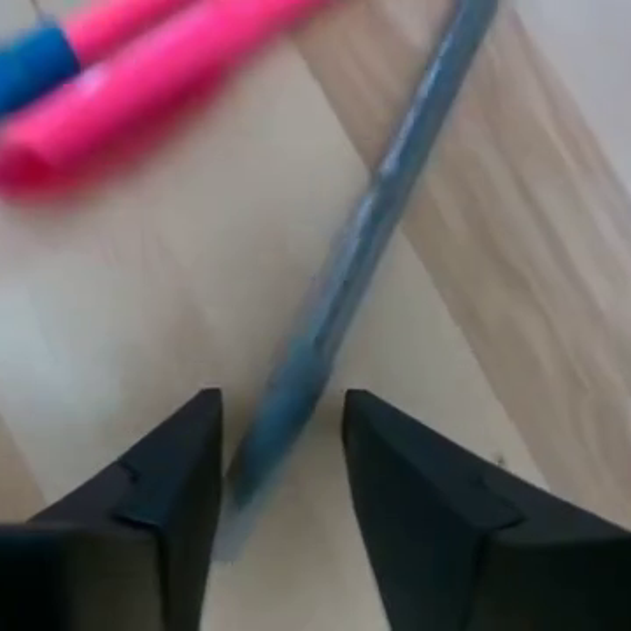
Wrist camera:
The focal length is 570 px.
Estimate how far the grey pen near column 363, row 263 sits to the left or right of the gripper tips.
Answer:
right: 1.3 cm
